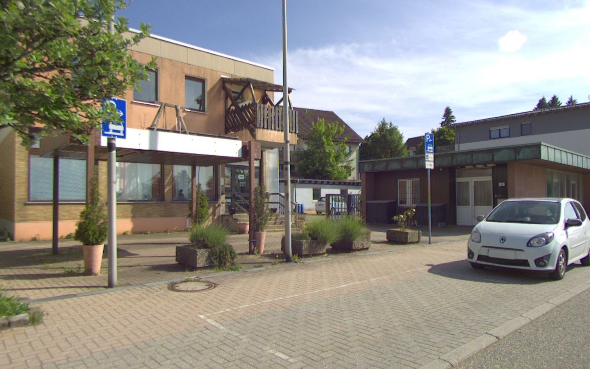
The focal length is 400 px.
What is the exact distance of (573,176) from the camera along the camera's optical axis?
23730 mm

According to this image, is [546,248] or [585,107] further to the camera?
[585,107]

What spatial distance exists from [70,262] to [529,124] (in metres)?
41.0

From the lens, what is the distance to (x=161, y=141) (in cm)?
853

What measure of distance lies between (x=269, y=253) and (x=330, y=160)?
1298 inches

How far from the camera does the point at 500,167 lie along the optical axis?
61.9ft

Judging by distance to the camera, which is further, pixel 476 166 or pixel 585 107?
pixel 585 107

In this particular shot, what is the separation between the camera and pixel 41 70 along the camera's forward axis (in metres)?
4.52

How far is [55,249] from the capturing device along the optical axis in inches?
415

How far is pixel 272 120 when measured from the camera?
1656 centimetres

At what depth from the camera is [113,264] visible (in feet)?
27.3

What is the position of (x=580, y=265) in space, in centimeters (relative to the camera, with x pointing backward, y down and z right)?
(-877, 169, 614)

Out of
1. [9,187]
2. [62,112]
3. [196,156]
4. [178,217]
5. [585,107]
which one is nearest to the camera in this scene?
[62,112]

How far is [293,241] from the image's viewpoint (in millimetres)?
9558

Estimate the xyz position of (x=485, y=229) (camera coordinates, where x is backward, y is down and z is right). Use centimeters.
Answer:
(-800, 85, 377)

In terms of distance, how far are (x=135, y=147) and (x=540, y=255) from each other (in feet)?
26.1

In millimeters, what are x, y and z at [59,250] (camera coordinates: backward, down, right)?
(-10317, 1677, -6208)

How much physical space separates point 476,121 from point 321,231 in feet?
122

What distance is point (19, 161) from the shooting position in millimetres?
12602

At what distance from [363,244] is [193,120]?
31.3ft

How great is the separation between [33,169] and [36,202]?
3.50 feet

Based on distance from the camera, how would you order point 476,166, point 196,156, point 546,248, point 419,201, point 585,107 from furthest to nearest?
point 585,107 > point 419,201 > point 476,166 > point 196,156 > point 546,248

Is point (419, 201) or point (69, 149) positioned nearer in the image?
point (69, 149)
